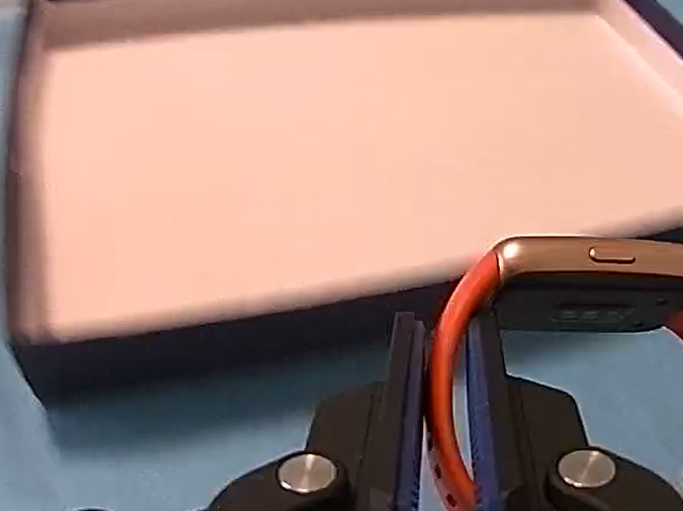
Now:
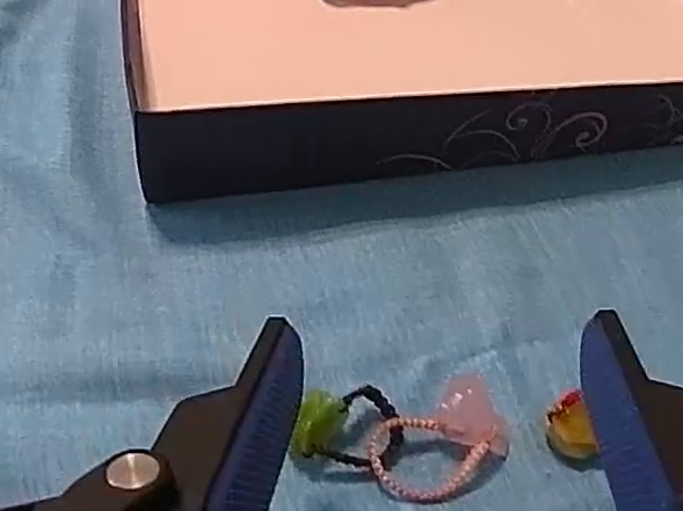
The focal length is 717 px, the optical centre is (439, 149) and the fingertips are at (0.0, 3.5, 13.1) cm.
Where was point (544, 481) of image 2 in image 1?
out of view
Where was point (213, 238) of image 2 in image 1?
[110, 443]
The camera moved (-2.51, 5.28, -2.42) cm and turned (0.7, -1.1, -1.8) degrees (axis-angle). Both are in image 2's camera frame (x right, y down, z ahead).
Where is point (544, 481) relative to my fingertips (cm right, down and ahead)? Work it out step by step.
Match in image 1: out of view, so can't triangulate
Estimated depth ≈ 15.1 cm
Right of the camera ≈ 2.4 cm
Down from the camera ≈ 7.6 cm
From the fingertips = (right, down, depth) − fingertips = (2.4, 7.6, 15.1) − (0.0, 3.5, 13.1) = (2.4, 4.1, 2.0) cm
Is that point where the fingertips would close? no
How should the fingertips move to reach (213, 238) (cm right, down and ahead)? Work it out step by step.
Match in image 1: (110, 443)
Lens distortion: too large to triangulate
Estimated depth ≈ 18.7 cm
Right of the camera ≈ -6.1 cm
Down from the camera ≈ 2.4 cm
From the fingertips = (right, down, depth) − fingertips = (-6.1, 2.4, 18.7) − (0.0, 3.5, 13.1) = (-6.1, -1.1, 5.6) cm
Is that point where the fingertips would close? no
